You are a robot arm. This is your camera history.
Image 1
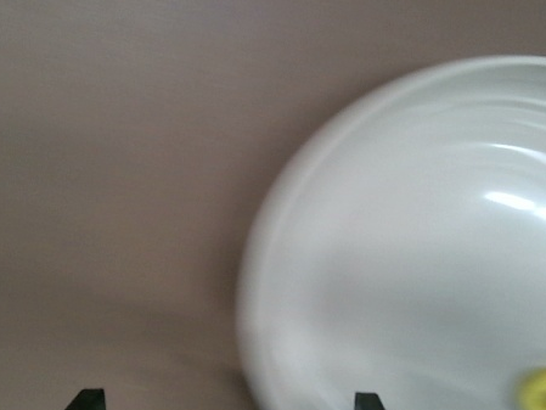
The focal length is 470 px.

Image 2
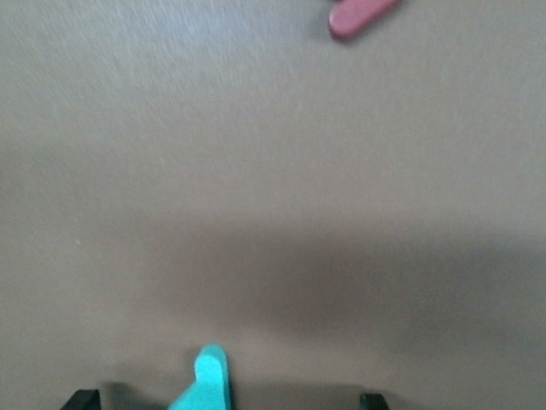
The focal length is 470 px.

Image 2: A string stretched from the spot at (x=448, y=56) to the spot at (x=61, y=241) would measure 12.8 cm.
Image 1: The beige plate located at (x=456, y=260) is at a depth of 20.4 cm.
